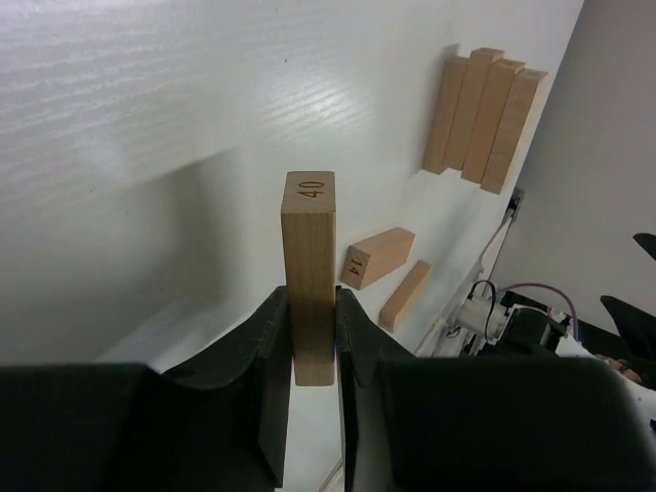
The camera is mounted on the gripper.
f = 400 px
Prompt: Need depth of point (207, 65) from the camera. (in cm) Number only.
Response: 10.9

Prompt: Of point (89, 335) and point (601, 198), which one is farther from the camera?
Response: point (601, 198)

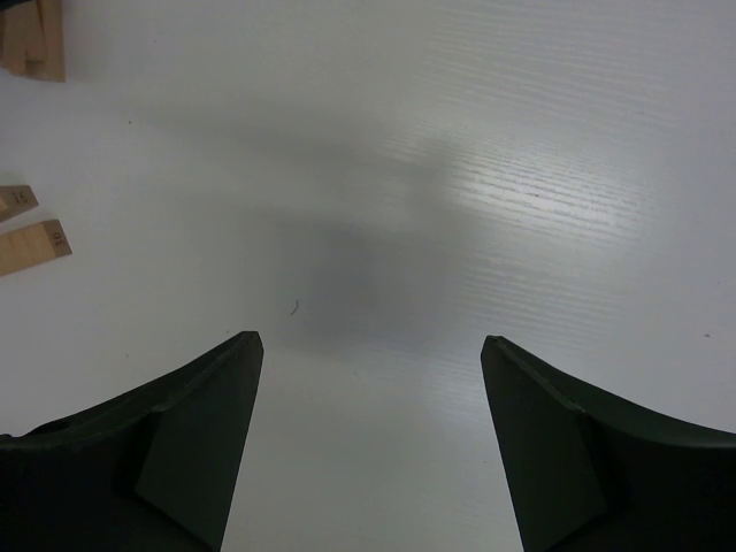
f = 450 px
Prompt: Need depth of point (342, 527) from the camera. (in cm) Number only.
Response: 32.5

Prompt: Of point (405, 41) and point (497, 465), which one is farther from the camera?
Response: point (497, 465)

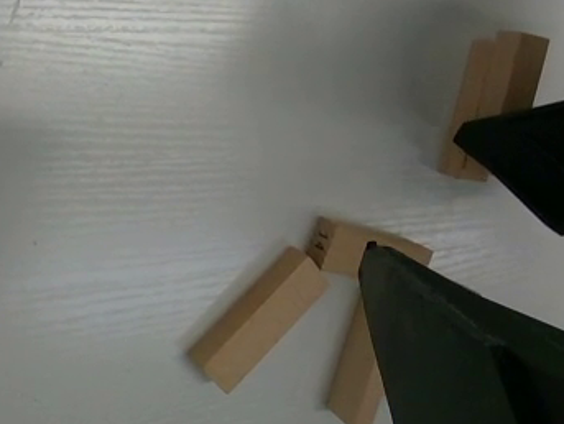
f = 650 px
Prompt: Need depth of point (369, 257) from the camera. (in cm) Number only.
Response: 14.8

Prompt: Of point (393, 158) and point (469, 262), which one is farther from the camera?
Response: point (469, 262)

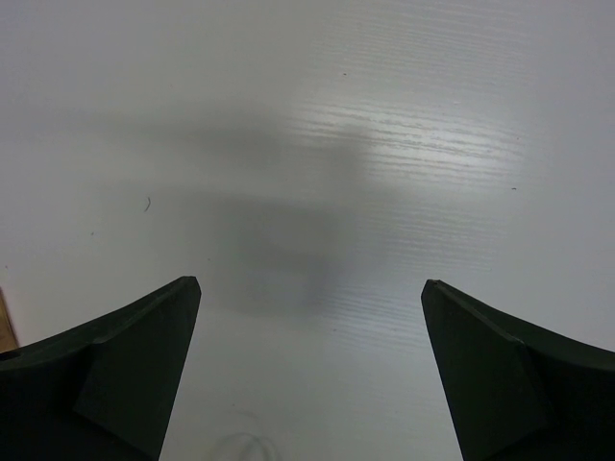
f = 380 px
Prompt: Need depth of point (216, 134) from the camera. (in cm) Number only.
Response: 25.2

